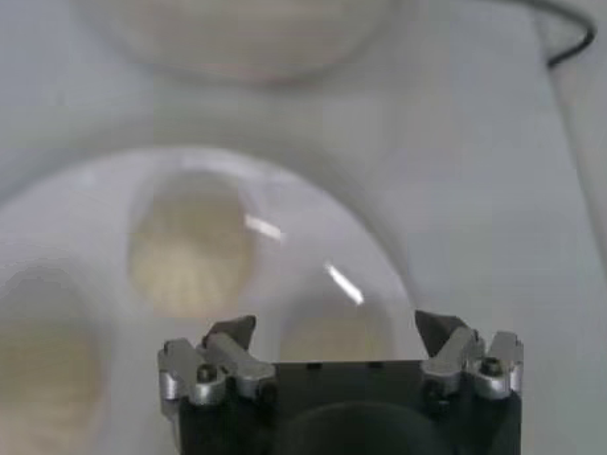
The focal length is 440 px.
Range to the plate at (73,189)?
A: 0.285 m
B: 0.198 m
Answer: A
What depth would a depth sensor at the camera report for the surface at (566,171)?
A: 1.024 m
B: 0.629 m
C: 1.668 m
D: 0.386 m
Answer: D
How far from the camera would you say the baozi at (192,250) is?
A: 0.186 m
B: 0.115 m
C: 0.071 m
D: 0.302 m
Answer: D
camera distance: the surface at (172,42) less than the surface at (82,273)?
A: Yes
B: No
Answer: B
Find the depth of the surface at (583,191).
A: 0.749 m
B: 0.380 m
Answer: B
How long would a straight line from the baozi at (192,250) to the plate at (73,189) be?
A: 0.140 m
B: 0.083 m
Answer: B
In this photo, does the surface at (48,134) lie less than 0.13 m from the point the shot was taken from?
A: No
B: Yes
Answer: A
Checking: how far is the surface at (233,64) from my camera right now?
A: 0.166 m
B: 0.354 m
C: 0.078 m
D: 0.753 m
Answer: B
